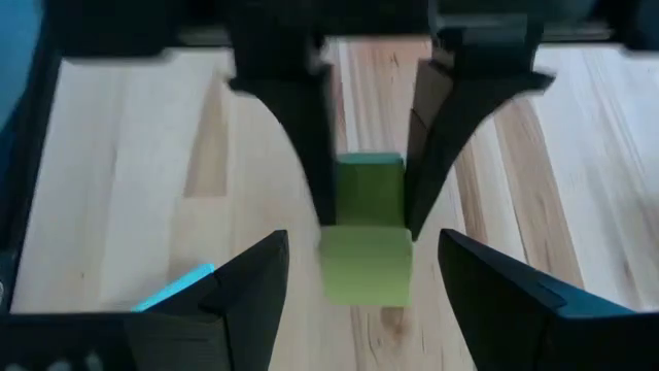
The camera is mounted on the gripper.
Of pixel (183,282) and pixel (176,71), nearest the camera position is pixel (183,282).
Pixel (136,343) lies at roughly 1.5 inches from the camera.
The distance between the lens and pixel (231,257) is 9.4 inches.
